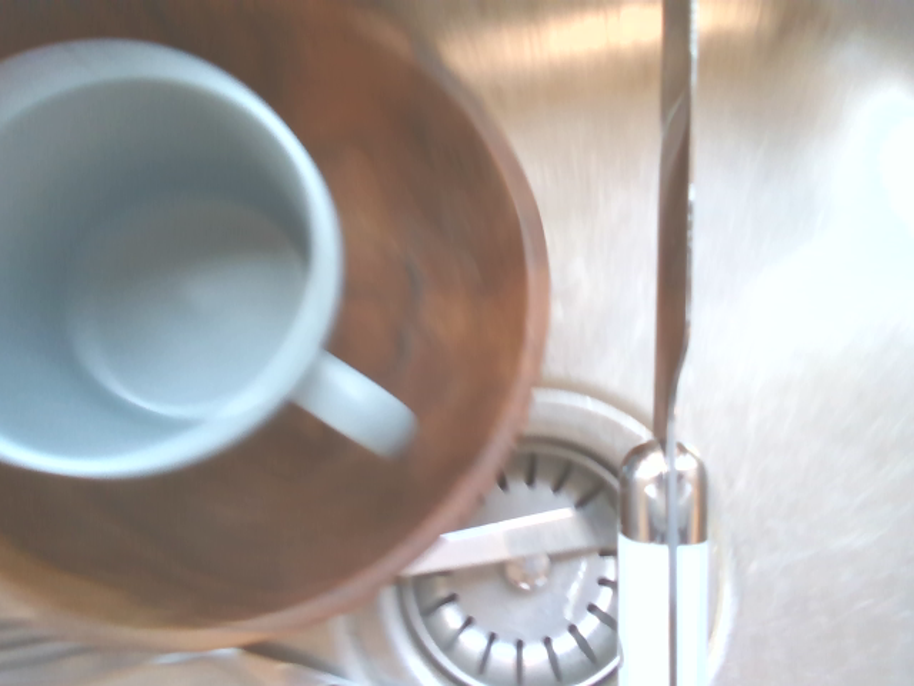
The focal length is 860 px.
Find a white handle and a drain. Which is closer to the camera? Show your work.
White handle: at (337, 393), depth ≈ 18.9 cm
Drain: at (529, 620), depth ≈ 27.0 cm
Comparison: 18.9 < 27.0
Closer to the camera: white handle
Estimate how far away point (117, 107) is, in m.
0.208
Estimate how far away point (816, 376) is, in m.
0.274
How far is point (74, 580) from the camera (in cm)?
21.7
